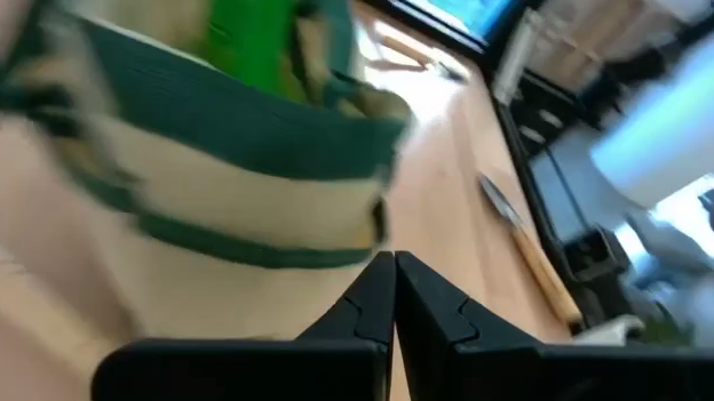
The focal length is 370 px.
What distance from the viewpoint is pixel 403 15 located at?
1.994 feet

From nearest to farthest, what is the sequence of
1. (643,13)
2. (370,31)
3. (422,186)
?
(422,186), (370,31), (643,13)

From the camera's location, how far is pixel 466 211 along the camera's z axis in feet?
1.24

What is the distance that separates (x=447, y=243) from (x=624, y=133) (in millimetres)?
3478

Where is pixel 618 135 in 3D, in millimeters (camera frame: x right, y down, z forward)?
(2188, -546, 3076)

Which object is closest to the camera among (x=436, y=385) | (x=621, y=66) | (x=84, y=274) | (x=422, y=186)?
(x=436, y=385)

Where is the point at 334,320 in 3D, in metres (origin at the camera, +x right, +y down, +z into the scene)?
(-0.004, 0.021, 0.065)

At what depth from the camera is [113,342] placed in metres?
0.17

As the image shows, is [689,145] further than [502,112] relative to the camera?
Yes

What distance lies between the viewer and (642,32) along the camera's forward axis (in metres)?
2.95

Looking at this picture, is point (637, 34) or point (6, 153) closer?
point (6, 153)

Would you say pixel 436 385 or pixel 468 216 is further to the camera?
pixel 468 216

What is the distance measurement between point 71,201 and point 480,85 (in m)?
0.57

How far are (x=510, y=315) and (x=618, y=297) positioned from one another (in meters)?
0.10

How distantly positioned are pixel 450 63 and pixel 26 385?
60.3cm

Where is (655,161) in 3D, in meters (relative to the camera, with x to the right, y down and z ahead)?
(2.252, -0.294, 2.771)

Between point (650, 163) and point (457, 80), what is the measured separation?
3.05m

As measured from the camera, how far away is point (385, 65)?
491 millimetres

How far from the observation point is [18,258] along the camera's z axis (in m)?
0.18

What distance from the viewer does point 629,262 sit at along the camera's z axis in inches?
13.36

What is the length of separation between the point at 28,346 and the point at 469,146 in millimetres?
437

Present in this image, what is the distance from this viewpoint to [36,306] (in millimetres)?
170

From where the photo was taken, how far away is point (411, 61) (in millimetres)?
537
